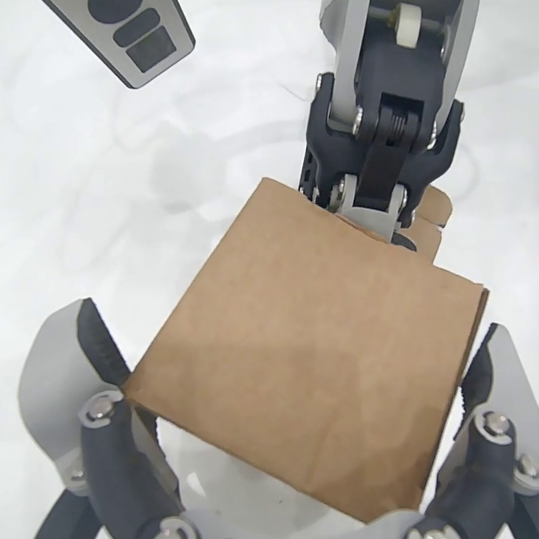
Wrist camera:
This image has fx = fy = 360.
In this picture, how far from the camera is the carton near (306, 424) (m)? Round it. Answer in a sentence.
The carton near (306, 424) has a depth from the camera of 0.09 meters.

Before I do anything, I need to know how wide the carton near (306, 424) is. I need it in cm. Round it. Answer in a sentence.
For the carton near (306, 424), the width is 8 centimeters.

